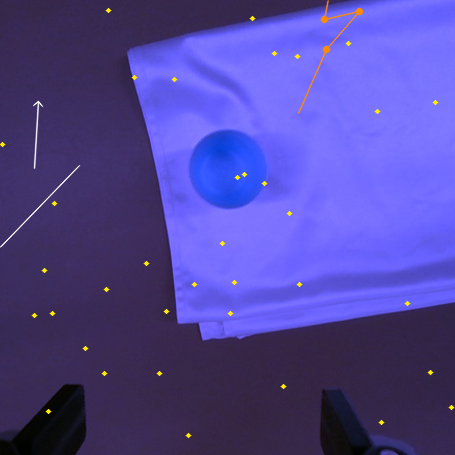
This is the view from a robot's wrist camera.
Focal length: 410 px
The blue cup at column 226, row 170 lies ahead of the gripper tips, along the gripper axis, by 22.5 cm.
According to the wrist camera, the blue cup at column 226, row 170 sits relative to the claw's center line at 12.1 cm up.
